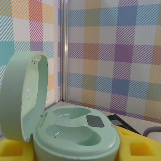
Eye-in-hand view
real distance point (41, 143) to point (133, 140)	1.7 inches
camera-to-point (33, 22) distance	25.9 inches
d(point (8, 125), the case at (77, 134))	1.2 inches
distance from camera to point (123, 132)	3.2 inches
